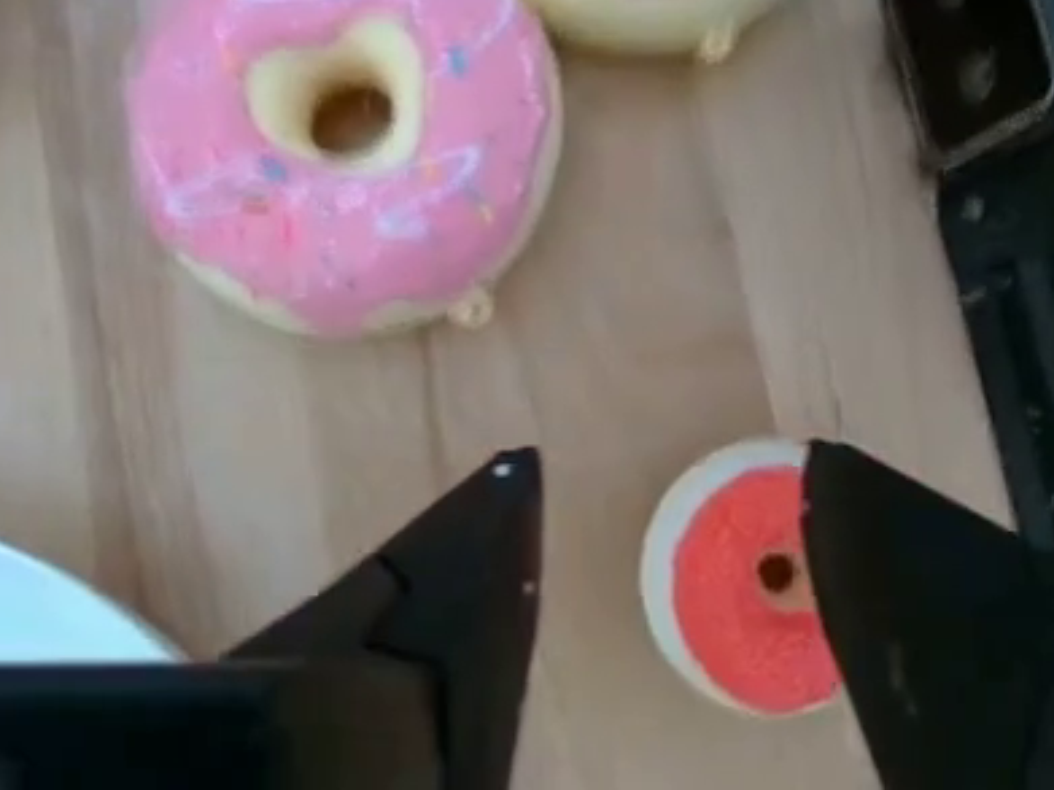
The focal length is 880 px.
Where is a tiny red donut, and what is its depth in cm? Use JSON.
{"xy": [748, 610], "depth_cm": 15.8}
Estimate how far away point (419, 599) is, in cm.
6.6
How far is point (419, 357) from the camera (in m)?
0.183
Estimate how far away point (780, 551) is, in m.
0.159
